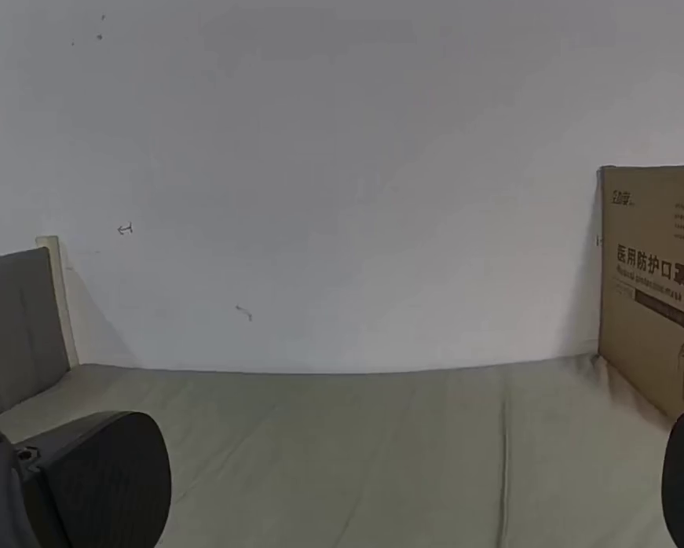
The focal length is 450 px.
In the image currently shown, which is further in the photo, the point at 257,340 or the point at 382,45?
the point at 257,340

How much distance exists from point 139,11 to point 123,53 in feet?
0.413

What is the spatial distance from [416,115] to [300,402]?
0.718m

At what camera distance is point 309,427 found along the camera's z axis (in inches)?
34.76

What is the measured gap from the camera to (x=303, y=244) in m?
1.098

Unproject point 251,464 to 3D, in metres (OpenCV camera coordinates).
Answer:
(-0.168, 0.341, 0.758)

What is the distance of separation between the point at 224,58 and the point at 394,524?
1.064 metres

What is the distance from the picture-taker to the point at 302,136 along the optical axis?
1042 millimetres

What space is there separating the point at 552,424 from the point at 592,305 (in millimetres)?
423

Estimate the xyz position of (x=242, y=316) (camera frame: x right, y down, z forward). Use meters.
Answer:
(-0.261, 0.114, 1.158)

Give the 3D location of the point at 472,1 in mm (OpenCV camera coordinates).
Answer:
(304, -661, 915)

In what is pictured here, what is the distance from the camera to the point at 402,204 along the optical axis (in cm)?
104.7

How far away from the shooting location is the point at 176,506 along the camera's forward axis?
63.7 cm

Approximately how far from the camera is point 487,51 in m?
0.939

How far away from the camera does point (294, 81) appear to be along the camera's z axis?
1.015 meters

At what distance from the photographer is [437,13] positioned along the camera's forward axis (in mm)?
934

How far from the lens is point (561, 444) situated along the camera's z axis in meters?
0.704

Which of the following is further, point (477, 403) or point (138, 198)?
point (138, 198)

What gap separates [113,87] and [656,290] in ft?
4.696

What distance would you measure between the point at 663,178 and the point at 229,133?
39.13 inches

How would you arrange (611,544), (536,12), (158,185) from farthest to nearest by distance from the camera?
(158,185) > (536,12) > (611,544)

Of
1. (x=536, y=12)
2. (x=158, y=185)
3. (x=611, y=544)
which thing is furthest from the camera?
(x=158, y=185)

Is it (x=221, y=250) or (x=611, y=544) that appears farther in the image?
(x=221, y=250)
